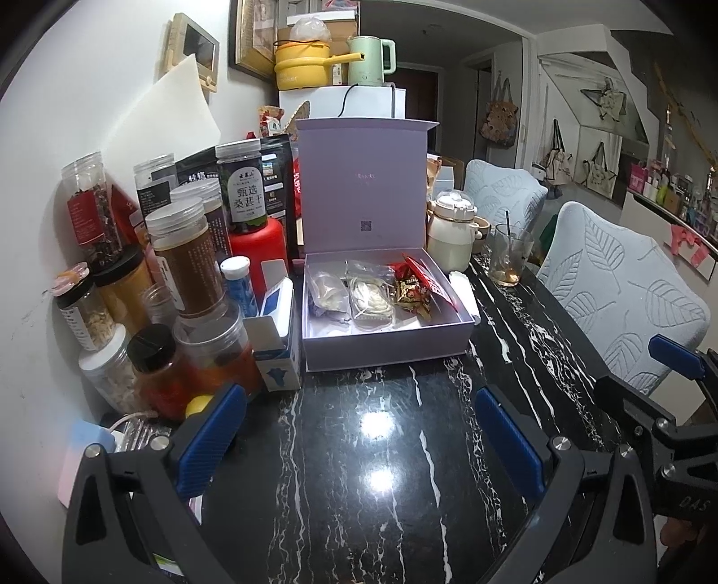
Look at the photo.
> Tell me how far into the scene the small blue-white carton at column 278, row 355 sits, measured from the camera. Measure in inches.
roughly 11.0 in
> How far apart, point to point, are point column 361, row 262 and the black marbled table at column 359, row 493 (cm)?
roughly 37.9 cm
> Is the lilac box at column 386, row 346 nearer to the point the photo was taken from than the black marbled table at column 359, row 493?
no
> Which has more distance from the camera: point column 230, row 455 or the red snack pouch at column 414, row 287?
the red snack pouch at column 414, row 287
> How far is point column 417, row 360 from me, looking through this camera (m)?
roughly 0.359 m
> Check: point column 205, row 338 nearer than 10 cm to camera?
no
